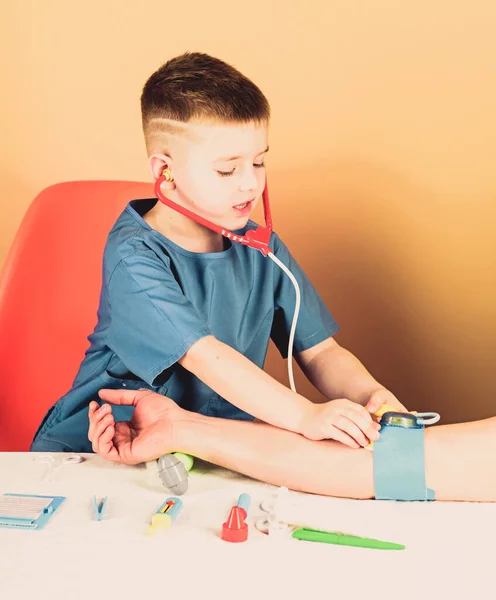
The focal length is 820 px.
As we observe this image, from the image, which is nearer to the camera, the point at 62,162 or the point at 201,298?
the point at 201,298

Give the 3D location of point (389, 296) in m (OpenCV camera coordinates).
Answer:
(0.31, -0.01, 1.80)

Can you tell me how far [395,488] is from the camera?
91 cm

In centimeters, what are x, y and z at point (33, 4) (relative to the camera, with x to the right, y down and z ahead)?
(-49, -68, 188)

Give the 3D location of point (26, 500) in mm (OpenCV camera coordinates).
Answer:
(-248, 225, 920)

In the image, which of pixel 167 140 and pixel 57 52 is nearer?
pixel 167 140

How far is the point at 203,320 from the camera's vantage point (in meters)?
1.16

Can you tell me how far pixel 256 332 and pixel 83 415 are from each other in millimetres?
313

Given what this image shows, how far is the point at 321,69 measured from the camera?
1.77m

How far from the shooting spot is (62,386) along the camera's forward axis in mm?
1532

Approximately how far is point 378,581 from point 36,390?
93 cm

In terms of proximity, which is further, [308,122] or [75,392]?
[308,122]

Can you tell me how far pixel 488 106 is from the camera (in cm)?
164

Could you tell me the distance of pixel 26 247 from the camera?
1.51 metres

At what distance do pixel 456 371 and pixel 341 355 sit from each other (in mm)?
534

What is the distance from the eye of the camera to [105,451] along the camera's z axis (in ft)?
3.34

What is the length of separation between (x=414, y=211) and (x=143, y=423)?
90 cm

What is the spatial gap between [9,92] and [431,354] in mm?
1148

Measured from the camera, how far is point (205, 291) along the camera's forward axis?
4.22 ft

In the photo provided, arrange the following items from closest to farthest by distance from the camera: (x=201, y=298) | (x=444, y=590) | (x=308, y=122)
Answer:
(x=444, y=590)
(x=201, y=298)
(x=308, y=122)

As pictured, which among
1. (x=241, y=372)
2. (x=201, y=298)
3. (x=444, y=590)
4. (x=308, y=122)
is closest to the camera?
(x=444, y=590)

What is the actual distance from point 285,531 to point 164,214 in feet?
1.99

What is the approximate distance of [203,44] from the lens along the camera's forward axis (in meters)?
1.83
